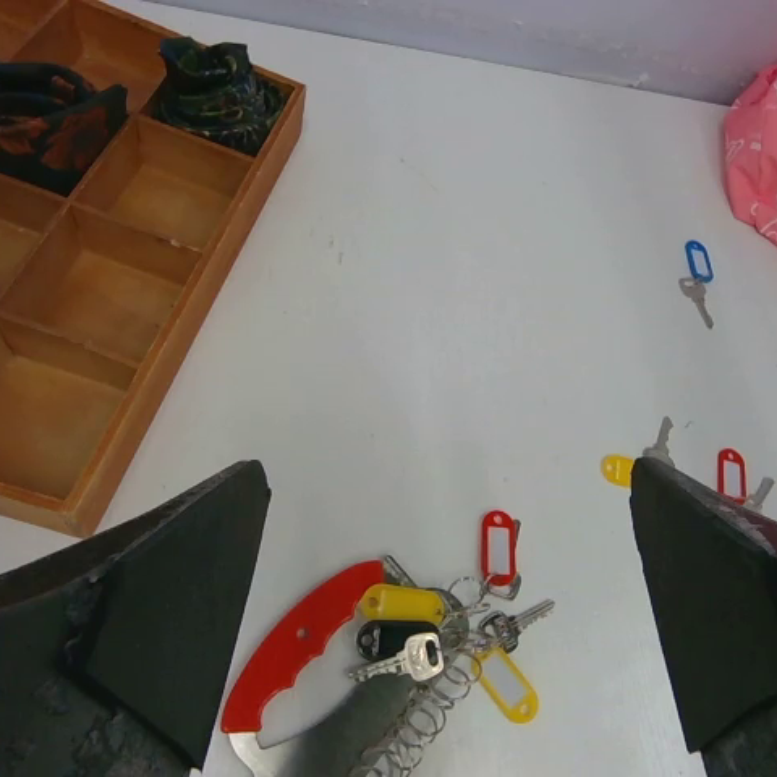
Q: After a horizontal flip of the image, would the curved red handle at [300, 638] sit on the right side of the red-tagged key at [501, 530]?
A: Yes
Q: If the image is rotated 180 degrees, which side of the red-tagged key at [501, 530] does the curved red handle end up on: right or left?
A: Right
